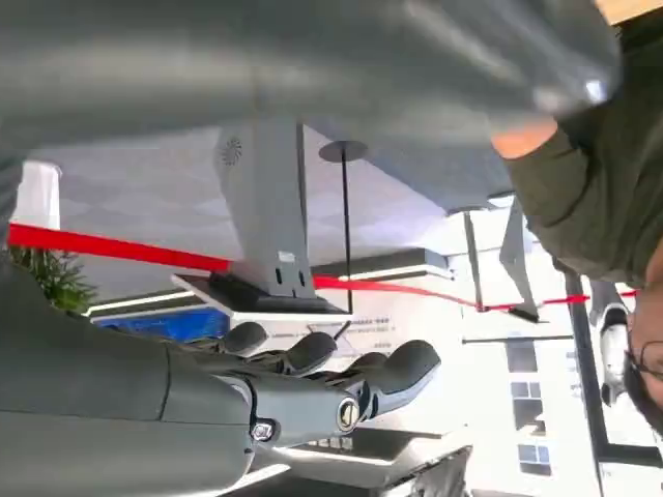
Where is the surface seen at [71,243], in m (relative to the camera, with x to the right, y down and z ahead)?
(-0.634, -0.012, 1.049)

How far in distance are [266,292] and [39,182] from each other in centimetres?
205.6

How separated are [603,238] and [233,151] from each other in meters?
1.04

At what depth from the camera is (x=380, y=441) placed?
16.674ft

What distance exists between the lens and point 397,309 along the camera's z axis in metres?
5.29

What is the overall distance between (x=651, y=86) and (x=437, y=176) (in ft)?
7.95

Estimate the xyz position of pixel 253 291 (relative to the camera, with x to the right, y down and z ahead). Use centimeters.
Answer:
(-23.1, 12.6, 130.1)

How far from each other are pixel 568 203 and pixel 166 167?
2.49 metres

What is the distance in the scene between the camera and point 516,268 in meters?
3.38

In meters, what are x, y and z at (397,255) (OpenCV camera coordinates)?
(0.775, 0.081, 5.449)

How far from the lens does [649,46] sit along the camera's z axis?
2.372ft

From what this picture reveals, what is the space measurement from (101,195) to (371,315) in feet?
10.94

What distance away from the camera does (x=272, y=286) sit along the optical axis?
1270 millimetres

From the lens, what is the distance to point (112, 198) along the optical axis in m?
3.19

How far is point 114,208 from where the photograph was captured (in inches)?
133.17

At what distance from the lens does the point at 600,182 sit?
69.3cm

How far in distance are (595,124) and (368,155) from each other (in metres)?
2.00

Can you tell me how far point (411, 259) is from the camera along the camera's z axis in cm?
534.8
